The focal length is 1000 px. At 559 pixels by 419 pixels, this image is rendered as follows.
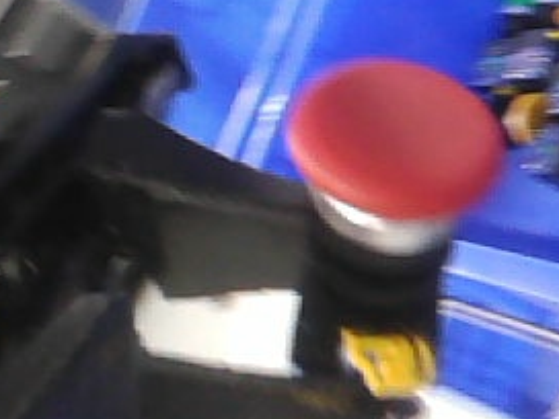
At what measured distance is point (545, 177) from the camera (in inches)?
24.78

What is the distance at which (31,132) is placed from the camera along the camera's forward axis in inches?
8.95

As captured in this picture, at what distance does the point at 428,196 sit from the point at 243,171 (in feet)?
0.218

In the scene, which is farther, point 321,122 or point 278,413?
point 278,413

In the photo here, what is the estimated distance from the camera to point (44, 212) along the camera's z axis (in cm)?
21.9

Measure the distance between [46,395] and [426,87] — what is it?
100 millimetres

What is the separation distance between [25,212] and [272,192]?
0.051 meters

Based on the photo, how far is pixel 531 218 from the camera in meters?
0.651

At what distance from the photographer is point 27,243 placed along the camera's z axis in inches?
8.48

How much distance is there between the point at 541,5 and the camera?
2.205ft

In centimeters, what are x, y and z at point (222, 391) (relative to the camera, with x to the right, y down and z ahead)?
(-1.0, 3.4, 19.8)

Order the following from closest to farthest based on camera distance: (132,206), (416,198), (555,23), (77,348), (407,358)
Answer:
(77,348), (416,198), (407,358), (132,206), (555,23)

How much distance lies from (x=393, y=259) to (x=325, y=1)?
1.733 ft

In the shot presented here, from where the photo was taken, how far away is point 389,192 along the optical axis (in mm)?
159

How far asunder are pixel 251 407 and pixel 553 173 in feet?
1.491

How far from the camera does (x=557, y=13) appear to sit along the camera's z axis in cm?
66.1

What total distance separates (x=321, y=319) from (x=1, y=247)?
0.067 metres

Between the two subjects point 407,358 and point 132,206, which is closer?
point 407,358

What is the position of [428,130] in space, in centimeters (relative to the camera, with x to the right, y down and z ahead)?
(2.5, -1.3, 16.8)

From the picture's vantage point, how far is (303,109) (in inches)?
6.71

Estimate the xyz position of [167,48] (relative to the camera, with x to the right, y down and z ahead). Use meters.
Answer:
(-0.028, -0.040, 0.248)

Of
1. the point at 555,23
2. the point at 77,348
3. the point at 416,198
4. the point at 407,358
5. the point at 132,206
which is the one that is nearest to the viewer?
the point at 77,348

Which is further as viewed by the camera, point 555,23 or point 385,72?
point 555,23
